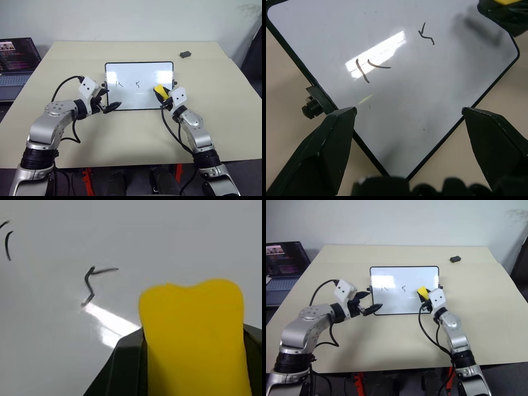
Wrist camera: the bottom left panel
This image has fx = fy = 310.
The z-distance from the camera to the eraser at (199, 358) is 87 mm.
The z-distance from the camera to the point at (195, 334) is 91 mm.
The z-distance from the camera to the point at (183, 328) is 92 mm.
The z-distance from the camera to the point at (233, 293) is 96 mm.
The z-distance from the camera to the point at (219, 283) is 98 mm.
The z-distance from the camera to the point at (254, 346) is 82 mm.
